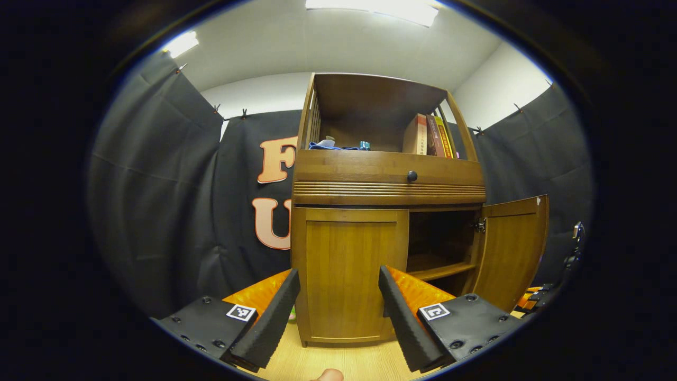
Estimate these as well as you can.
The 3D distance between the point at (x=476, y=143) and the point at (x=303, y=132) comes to 126 centimeters.
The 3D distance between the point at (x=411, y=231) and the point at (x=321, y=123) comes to 74 centimeters.
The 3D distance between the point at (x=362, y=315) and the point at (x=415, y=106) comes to 96 centimeters.
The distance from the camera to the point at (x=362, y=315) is 33 centimeters.
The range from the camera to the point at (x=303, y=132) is 43 centimeters.
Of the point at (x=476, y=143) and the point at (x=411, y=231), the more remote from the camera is the point at (x=476, y=143).
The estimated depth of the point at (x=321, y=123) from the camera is 82 centimeters.
